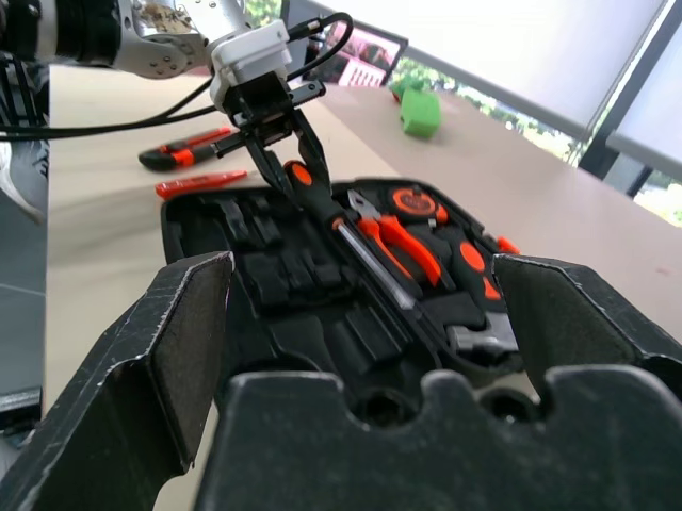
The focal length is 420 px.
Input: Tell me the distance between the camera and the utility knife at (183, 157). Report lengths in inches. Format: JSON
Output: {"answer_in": 17.2}
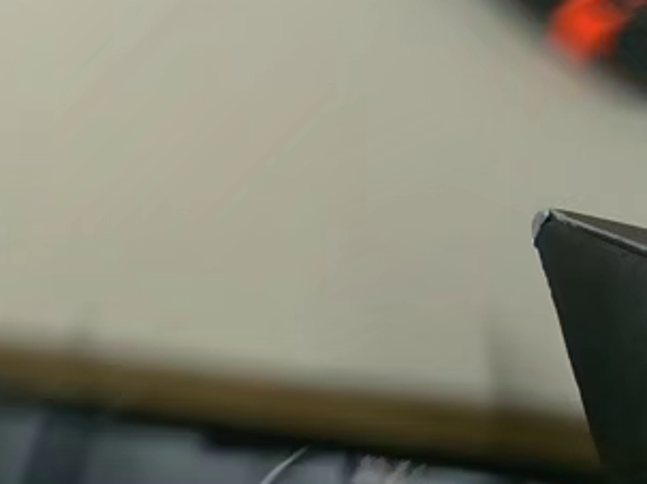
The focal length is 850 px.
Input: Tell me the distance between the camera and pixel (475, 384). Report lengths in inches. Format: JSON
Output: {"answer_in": 5.4}
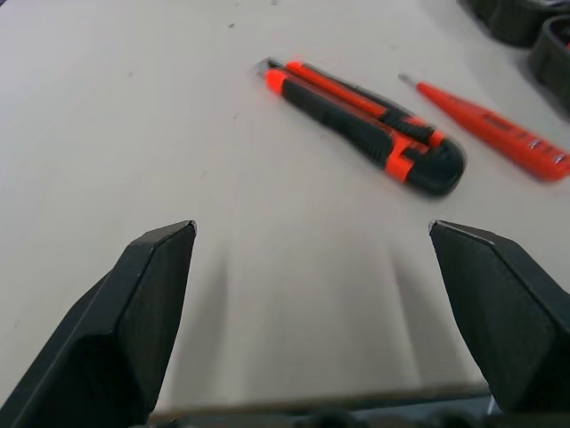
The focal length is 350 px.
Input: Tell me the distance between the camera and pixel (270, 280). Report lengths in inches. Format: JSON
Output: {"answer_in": 5.1}
